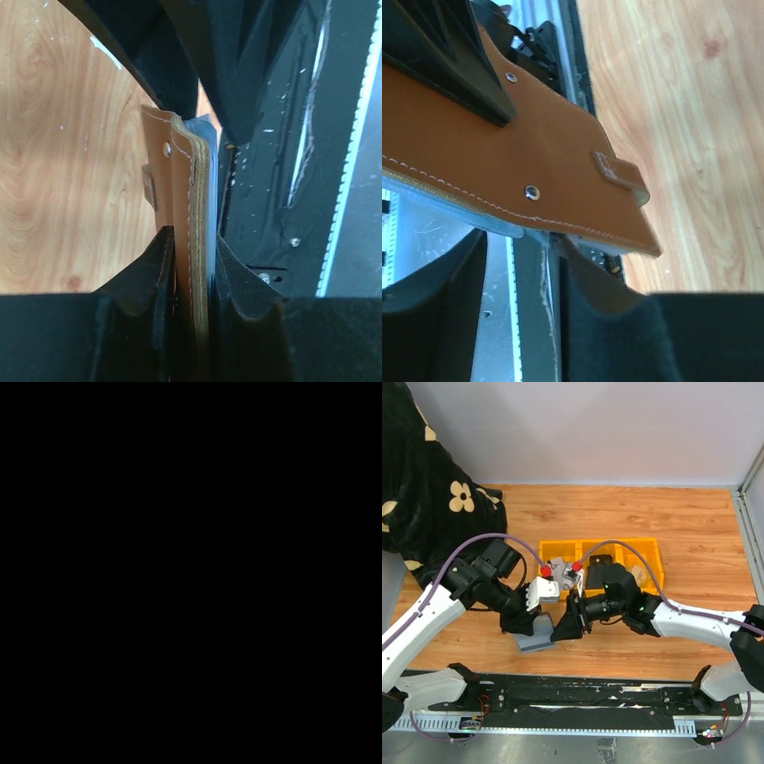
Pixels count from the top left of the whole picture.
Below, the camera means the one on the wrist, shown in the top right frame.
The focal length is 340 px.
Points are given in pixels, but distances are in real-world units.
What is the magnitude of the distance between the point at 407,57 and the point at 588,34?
1.068 feet

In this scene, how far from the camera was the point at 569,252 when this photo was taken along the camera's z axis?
11.2 cm

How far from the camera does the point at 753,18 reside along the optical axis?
26.8 cm

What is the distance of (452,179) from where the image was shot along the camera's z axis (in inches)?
3.85

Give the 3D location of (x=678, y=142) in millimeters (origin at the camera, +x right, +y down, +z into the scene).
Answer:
(83, -38, 284)

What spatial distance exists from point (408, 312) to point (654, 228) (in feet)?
0.789

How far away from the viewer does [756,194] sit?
24.0cm

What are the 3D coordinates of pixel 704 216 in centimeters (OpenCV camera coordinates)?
(9.3, 1.8, 25.9)

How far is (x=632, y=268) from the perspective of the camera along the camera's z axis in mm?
287

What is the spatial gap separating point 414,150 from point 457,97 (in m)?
0.032

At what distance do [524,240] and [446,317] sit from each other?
287 millimetres

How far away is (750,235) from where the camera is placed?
238mm

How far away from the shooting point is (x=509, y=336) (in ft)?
1.177

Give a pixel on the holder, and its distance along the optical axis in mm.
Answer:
(460,143), 109 mm

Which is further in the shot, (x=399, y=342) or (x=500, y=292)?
(x=500, y=292)

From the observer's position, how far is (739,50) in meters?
0.269

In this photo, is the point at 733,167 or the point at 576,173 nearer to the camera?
the point at 576,173

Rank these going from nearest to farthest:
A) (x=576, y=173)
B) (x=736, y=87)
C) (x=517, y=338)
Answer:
(x=576, y=173) → (x=736, y=87) → (x=517, y=338)
